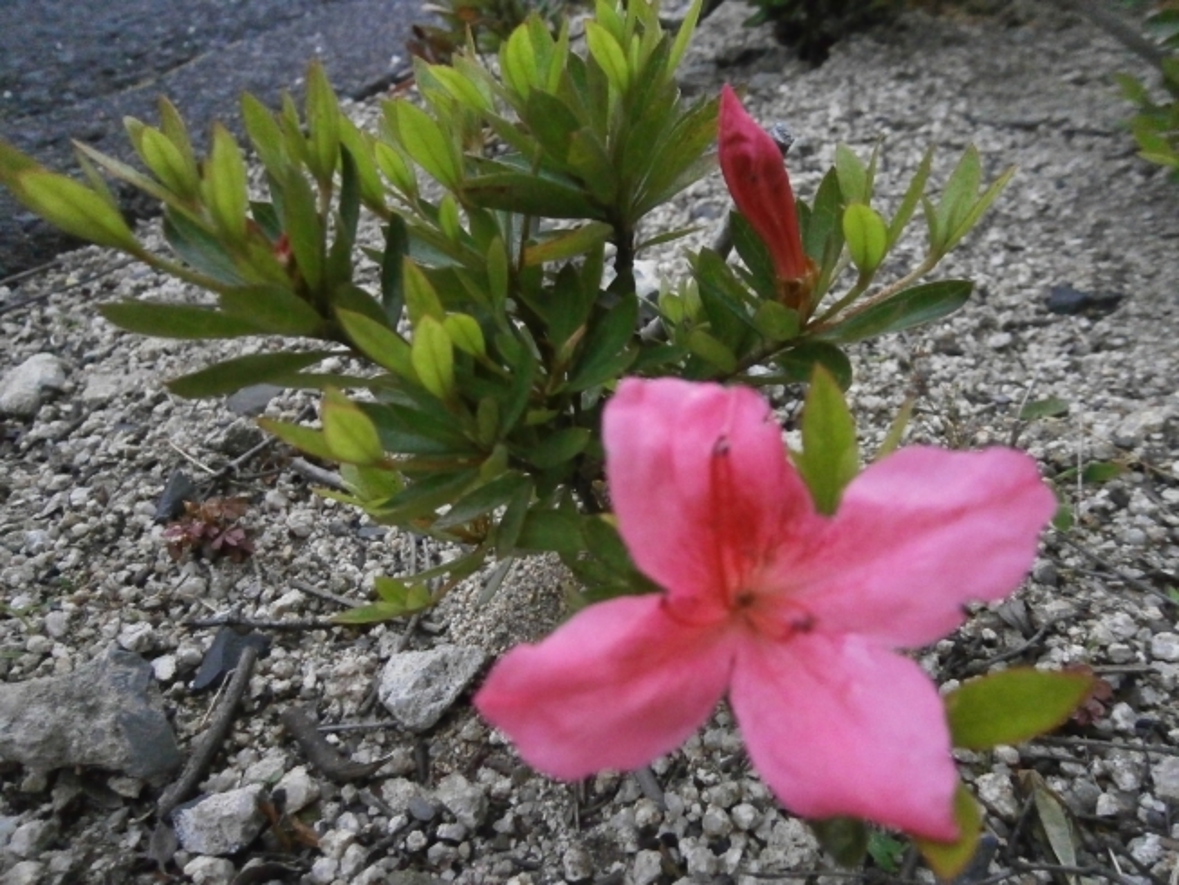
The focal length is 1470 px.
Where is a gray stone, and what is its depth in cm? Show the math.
Pixel: (427, 683)
Endpoints: (387, 708), (481, 649)
Apparent span = sqrt((481 - 387)^2 + (708 - 649)^2) = 111 px
True span ≈ 1.7 cm
Distance = focal length * true span / apparent span = 1470 * 1.7 / 111 = 22.5 cm
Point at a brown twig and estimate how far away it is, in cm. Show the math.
Pixel: (210, 735)
Endpoints: (165, 817), (257, 649)
Apparent span = sqrt((257 - 165)^2 + (817 - 649)^2) = 192 px
True span ≈ 2.9 cm
Distance = focal length * true span / apparent span = 1470 * 2.9 / 192 = 22.2 cm
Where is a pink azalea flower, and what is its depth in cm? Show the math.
Pixel: (773, 607)
Endpoints: (492, 672), (1033, 553)
Apparent span = sqrt((1033 - 492)^2 + (672 - 553)^2) = 554 px
True span ≈ 5.2 cm
Distance = focal length * true span / apparent span = 1470 * 5.2 / 554 = 13.8 cm
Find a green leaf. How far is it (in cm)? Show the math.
Pixel: (242, 372)
Endpoints: (168, 389), (334, 354)
Apparent span = sqrt((334 - 168)^2 + (389 - 354)^2) = 170 px
True span ≈ 2.0 cm
Distance = focal length * true span / apparent span = 1470 * 2.0 / 170 = 17.3 cm
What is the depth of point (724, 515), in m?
0.144
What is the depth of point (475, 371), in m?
0.179
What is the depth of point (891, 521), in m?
0.140
